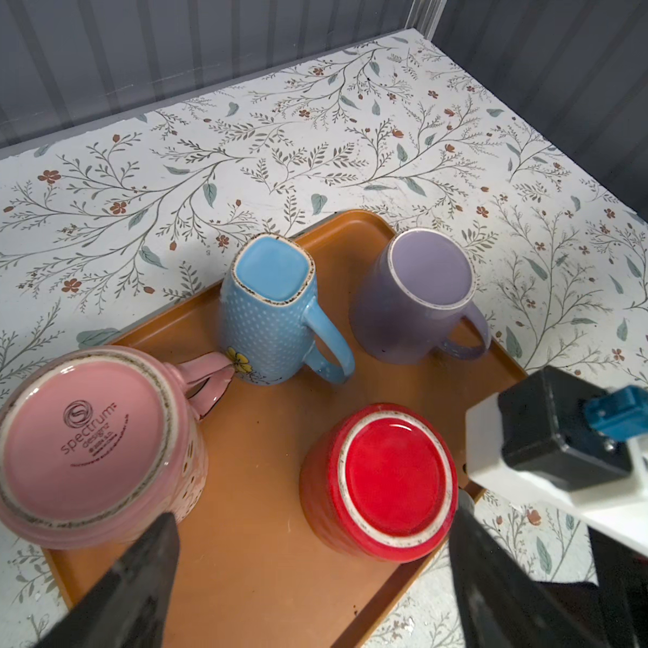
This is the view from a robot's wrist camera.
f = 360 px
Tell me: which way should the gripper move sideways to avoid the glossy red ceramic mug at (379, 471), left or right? Left
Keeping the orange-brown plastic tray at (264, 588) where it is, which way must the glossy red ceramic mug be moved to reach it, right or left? Left
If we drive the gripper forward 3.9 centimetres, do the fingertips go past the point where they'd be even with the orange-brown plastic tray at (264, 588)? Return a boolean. False
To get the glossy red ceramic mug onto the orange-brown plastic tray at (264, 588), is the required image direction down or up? Down
